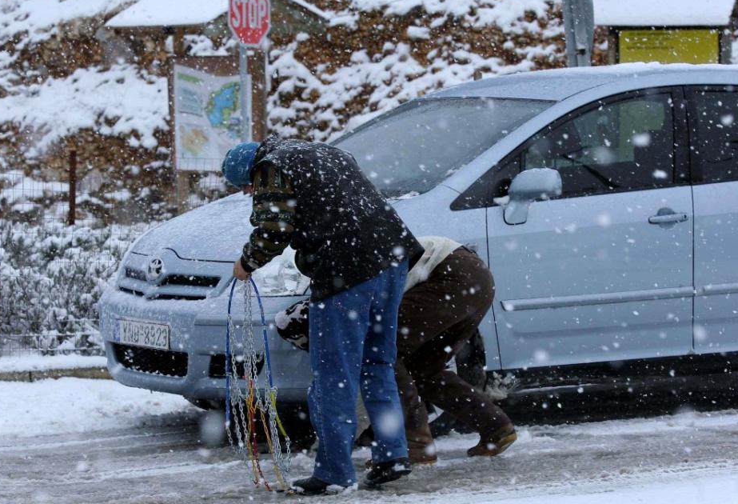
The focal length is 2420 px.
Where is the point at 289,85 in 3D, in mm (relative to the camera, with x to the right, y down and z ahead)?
(-1209, -2546, 37036)

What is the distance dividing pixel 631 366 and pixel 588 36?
289 inches

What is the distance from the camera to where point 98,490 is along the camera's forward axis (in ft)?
32.5

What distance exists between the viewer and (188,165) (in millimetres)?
24864

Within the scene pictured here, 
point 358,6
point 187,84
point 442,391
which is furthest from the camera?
point 358,6

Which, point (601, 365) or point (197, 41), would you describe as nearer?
point (601, 365)

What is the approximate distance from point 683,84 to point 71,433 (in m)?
3.62

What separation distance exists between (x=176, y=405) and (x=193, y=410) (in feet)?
0.51

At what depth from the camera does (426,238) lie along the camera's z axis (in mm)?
10336

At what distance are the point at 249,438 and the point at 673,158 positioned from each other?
2.68 m

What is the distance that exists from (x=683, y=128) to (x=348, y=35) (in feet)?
83.1

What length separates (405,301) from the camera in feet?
33.2

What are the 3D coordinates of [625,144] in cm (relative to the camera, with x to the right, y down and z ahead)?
(127, -53, 1200)

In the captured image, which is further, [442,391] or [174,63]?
[174,63]

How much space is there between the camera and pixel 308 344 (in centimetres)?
991

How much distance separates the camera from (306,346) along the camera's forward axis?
32.7 ft

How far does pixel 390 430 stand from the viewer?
944 cm

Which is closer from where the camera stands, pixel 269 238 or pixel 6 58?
pixel 269 238

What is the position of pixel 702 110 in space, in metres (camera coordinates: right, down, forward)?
(1.72, -0.73, 12.49)

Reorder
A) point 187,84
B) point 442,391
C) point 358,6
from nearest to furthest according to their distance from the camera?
point 442,391, point 187,84, point 358,6

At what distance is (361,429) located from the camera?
34.6ft

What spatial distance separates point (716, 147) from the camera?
12.4 metres

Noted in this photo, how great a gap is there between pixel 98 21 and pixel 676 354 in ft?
97.4
